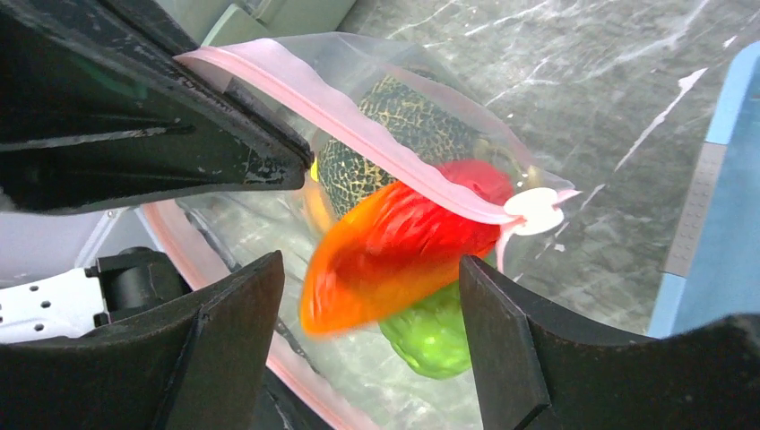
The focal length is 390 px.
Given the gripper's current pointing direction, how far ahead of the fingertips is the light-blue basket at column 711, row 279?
6.1 centimetres
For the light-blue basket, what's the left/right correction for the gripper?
24.0 centimetres right
